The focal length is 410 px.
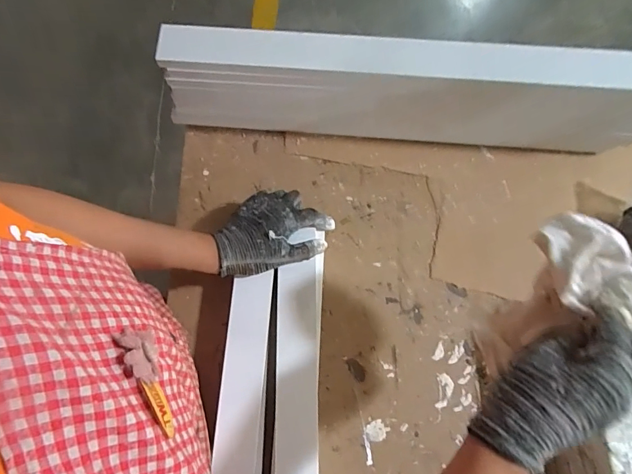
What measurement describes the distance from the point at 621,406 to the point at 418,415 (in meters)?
0.27

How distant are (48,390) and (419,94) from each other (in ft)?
1.63

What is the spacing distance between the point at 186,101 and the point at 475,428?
52.7 centimetres

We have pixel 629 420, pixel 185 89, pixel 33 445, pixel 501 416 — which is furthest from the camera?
pixel 185 89

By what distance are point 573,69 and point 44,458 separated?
0.61m

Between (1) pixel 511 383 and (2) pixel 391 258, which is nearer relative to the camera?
(1) pixel 511 383

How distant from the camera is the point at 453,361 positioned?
0.55 m

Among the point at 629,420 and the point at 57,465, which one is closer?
the point at 57,465

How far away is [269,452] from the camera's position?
450 millimetres

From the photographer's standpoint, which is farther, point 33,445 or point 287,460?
point 287,460

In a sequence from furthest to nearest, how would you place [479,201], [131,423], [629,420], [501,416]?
[479,201] > [629,420] > [501,416] > [131,423]

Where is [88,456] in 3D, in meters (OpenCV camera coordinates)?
(-0.111, 0.107, 0.189)

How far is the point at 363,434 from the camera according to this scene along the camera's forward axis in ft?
1.67

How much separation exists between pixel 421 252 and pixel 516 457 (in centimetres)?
33.6

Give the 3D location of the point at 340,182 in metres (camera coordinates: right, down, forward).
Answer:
(0.035, -0.081, 0.634)

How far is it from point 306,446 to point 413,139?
0.46m

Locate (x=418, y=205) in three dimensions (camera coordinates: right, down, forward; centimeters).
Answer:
(15.1, -4.5, 62.4)

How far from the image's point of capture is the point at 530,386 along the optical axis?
0.997 ft

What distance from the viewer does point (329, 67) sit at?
50.4 centimetres

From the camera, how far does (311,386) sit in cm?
47.8

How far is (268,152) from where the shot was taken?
25.34 inches

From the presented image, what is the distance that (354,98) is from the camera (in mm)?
550

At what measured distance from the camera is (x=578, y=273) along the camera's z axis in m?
0.33
